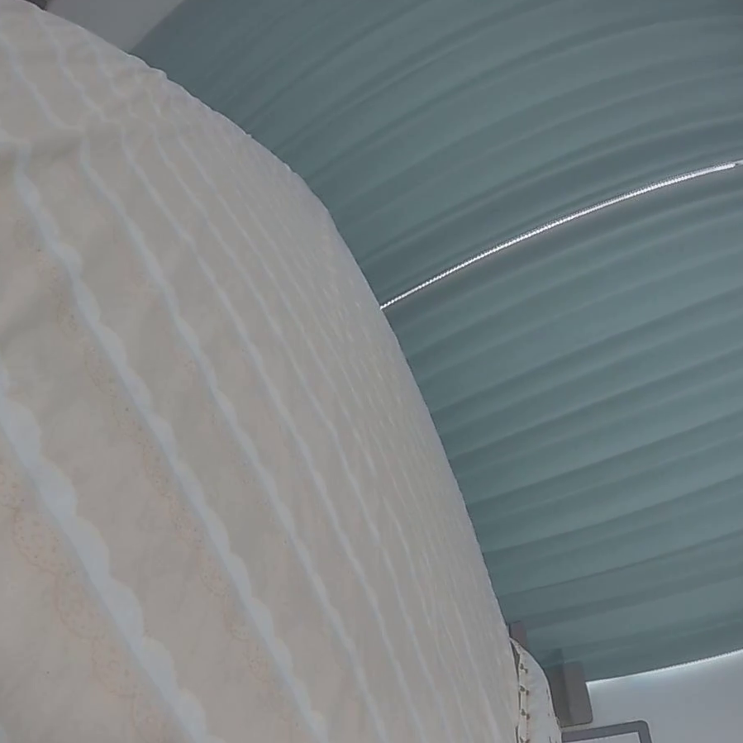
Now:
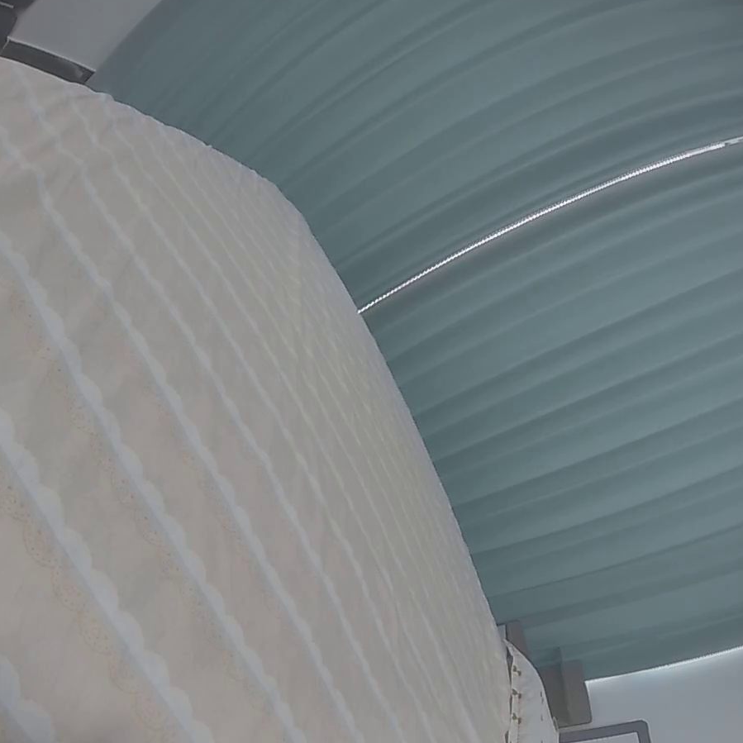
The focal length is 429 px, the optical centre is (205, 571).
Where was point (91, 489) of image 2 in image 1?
[198, 426]
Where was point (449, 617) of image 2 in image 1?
[470, 608]
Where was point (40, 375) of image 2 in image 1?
[144, 308]
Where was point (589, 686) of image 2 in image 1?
[590, 687]
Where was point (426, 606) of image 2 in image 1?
[455, 593]
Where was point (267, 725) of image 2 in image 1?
[349, 687]
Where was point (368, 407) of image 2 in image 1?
[398, 398]
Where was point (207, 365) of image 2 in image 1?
[277, 332]
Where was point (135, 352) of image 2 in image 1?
[220, 306]
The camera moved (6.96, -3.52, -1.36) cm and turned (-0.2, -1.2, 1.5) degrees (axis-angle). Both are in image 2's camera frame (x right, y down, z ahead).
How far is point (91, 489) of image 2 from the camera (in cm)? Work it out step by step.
In image 1: (198, 426)
Lens distortion: small
Corrected for the turn = (198, 426) rotated by (0.2, 1.2, -1.5) degrees = (203, 424)
Disparity in x = 203 − 91 = 112 px
Pixels from centre = 203 − 205 = -2 px
Depth = (focal length × move right − pixels from centre × move ahead) / disparity = (429 × 6.96 − (-2) × (-1.36)) / 112 = (2985.84 − 2.72) / 112 = 2983.12 / 112 = 26.6 cm
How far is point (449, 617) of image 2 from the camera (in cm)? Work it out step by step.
In image 1: (470, 608)
Lens distortion: too large to triangulate
Depth by eye ≈ 79.5 cm
